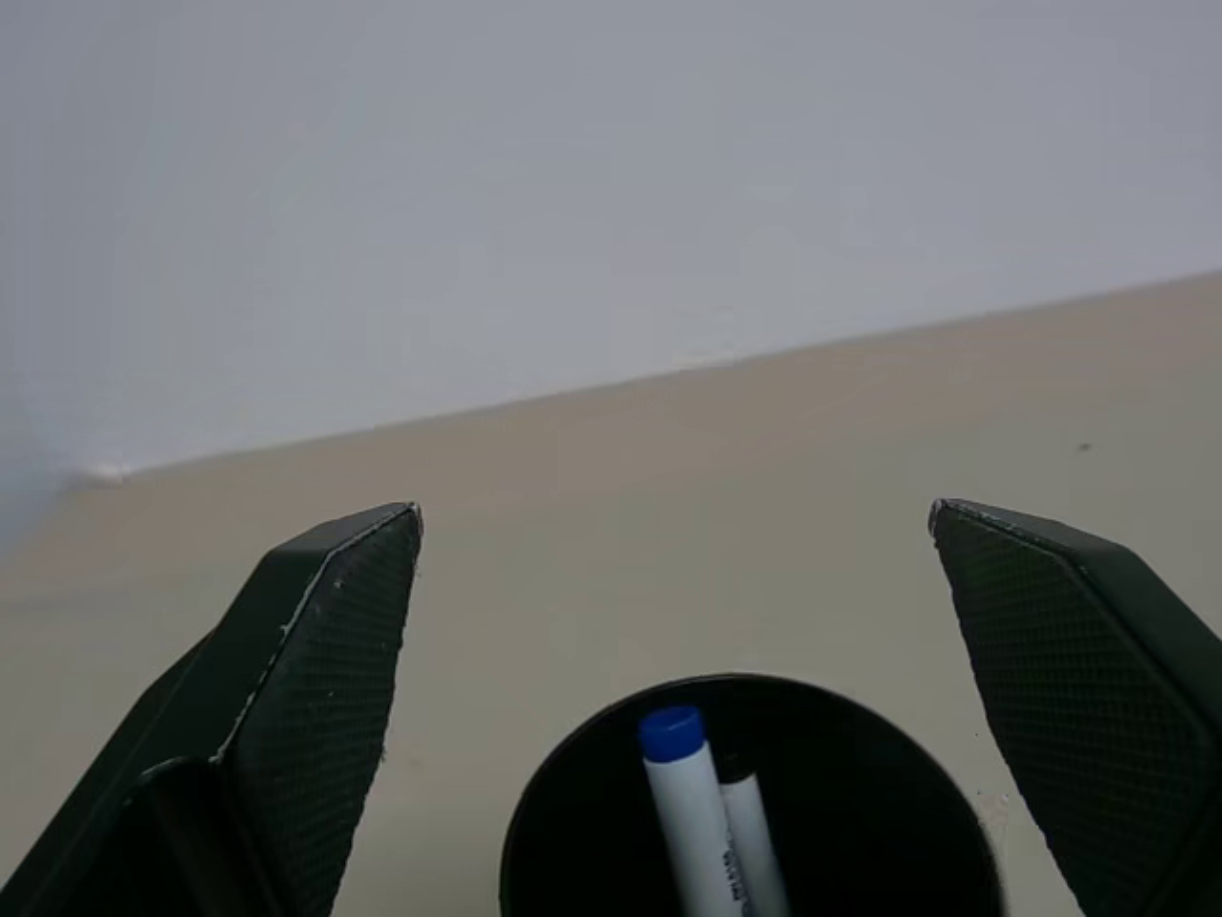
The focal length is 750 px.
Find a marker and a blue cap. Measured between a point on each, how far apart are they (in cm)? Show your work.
Marker: pixel (680, 772), depth: about 15.4 cm
Blue cap: pixel (673, 730), depth: about 15.8 cm
Offset across the image: about 0.7 cm
Depth offset = 15.8 - 15.4 = 0.4 cm
Distance = sqrt(offset across the image^2 + depth offset^2) = sqrt(0.7^2 + 0.4^2) = 0.8 cm
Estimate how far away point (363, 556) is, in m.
0.082
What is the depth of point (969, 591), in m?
0.095
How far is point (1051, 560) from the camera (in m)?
0.075
